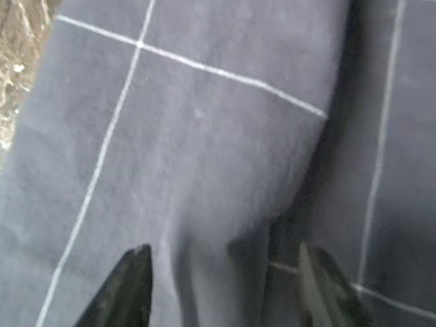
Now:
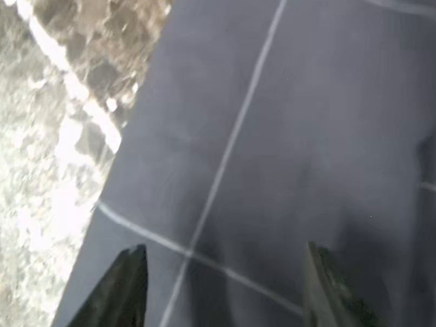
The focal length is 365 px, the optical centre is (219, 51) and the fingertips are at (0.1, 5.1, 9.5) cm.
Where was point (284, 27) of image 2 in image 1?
[127, 109]
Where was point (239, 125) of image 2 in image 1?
[82, 218]
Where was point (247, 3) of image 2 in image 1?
[93, 86]
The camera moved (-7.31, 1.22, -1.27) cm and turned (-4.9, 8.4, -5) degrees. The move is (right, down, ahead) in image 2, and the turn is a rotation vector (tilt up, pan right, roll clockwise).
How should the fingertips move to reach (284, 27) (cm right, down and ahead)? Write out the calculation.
In image 1: (127, 109)
Lens distortion: small
With the camera's turn undone = (127, 109) rotated by (4.9, -8.4, 5) degrees = (65, 69)
Shift in x = 65 - 284 = -219 px
Pixels from centre = 65 - 219 = -154 px
Depth = (focal length * move right - pixels from centre * move ahead) / shift = (365 * (-7.31) - (-154) * (-1.27)) / (-219) = (-2668.15 - 195.58) / (-219) = -2863.73 / (-219) = 13.1 cm
Right of the camera = (x - centre x) * depth / focal length = (284 - 219) * 13.1 / 365 = 2.3 cm
Down from the camera = (y - centre y) * depth / focal length = (27 - 51) * 13.1 / 365 = -0.9 cm
From the fingertips = (right, down, depth) - fingertips = (2.3, -0.9, 13.1) - (0.1, 5.1, 9.5) = (2.2, -6.0, 3.6) cm
If I closed now, would that point be between the fingertips? no
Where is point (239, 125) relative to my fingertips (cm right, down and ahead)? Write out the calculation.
In image 1: (82, 218)
Lens distortion: small
With the camera's turn undone = (82, 218) rotated by (4.9, -8.4, 5) degrees = (9, 177)
Shift in x = 9 - 239 = -230 px
Pixels from centre = 9 - 219 = -210 px
Depth = (focal length * move right - pixels from centre * move ahead) / shift = (365 * (-7.31) - (-210) * (-1.27)) / (-230) = (-2668.15 - 266.7) / (-230) = -2934.85 / (-230) = 12.8 cm
Right of the camera ≈ 0.7 cm
Down from the camera ≈ 2.4 cm
From the fingertips = (right, down, depth) - fingertips = (0.7, 2.4, 12.8) - (0.1, 5.1, 9.5) = (0.6, -2.7, 3.3) cm
If I closed now, would that point be between the fingertips? no
